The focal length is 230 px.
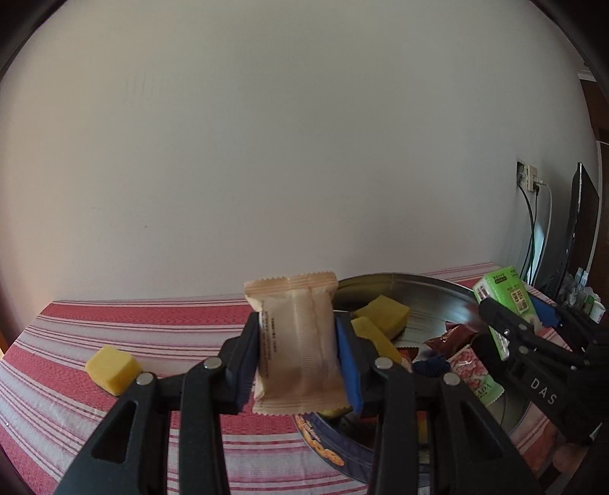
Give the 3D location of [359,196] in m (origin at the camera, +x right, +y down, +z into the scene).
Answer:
(0.098, -0.102, 0.359)

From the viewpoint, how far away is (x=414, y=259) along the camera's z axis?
430 millimetres

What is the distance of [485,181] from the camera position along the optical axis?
0.398m

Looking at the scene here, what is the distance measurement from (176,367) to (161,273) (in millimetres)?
179

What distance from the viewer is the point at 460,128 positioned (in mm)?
338

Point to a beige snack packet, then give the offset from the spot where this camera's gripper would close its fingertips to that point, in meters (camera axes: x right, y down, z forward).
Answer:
(299, 343), offset (0.000, 0.003, -0.030)

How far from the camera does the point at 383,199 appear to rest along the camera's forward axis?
14.51 inches

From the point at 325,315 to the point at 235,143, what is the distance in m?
0.287

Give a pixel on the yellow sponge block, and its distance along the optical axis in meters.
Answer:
(113, 368), 0.166 meters

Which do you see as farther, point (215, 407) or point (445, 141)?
point (445, 141)

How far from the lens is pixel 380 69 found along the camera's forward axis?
277 millimetres

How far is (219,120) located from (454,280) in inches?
20.51

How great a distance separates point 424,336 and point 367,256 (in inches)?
7.10

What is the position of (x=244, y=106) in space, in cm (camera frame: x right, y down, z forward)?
(-7.8, -21.8, 27.5)

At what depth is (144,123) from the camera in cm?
24.9

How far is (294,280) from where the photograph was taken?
0.396 feet

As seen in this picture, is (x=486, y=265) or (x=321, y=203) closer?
(x=321, y=203)

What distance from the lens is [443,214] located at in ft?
1.330

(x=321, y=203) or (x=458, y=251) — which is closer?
(x=321, y=203)
